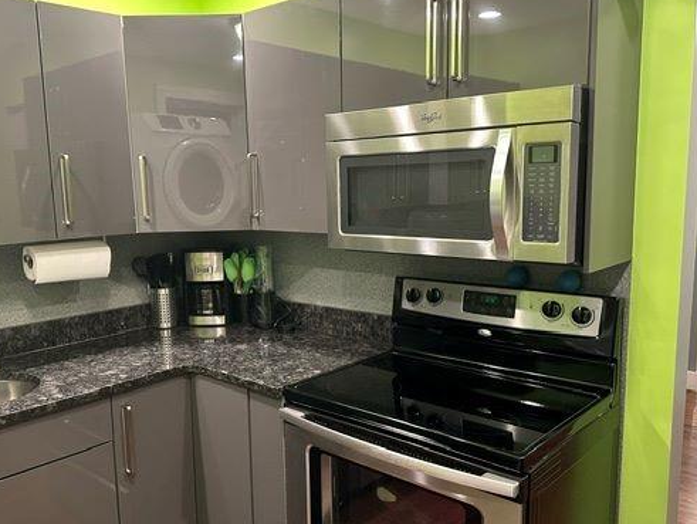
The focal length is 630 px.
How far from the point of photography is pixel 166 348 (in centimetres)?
234

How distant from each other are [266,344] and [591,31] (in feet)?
4.93

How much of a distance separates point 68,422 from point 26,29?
1223 millimetres

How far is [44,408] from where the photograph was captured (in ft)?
5.76

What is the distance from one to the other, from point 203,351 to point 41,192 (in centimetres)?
78

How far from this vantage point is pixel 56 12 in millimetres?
1994

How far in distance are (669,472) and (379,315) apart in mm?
1020

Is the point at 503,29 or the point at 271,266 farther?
the point at 271,266

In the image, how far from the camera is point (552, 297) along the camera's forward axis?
1.85 metres

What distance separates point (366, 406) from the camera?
1657mm

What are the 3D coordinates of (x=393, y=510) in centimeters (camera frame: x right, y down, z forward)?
(12, 65, 164)

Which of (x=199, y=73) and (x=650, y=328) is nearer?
(x=650, y=328)

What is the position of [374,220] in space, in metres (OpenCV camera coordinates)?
(0.07, -0.12, 1.84)

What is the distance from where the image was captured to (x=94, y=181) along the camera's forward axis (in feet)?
6.93

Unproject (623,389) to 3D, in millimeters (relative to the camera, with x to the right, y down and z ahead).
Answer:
(792, 369, 1860)

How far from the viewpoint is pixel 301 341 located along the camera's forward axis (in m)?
2.42

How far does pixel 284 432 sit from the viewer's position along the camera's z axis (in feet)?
6.05

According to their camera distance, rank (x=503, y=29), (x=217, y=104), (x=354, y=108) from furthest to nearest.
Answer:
(x=217, y=104) → (x=354, y=108) → (x=503, y=29)

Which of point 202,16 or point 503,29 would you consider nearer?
point 503,29

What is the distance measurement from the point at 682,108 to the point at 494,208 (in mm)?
620

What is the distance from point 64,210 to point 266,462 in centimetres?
106

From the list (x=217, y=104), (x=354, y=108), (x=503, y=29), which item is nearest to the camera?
(x=503, y=29)

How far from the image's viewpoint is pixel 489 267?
2.06 m
